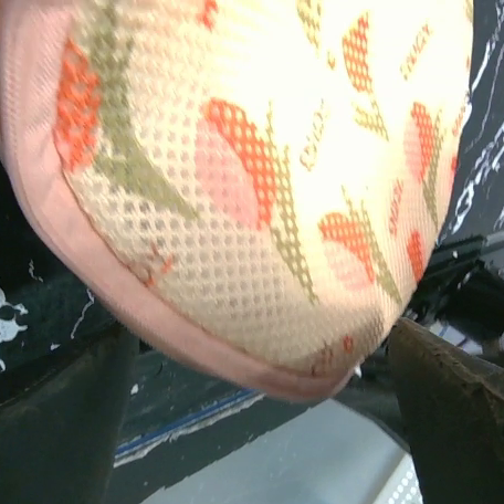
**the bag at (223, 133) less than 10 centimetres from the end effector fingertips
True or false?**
true

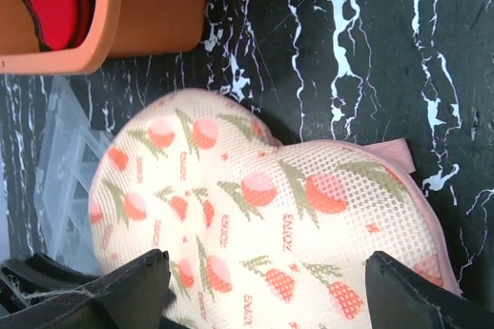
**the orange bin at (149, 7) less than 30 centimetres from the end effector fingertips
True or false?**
true

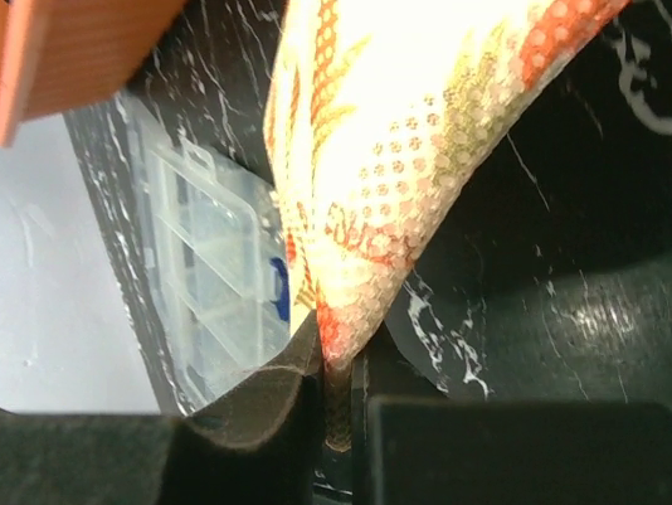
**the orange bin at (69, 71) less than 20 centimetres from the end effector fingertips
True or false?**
false

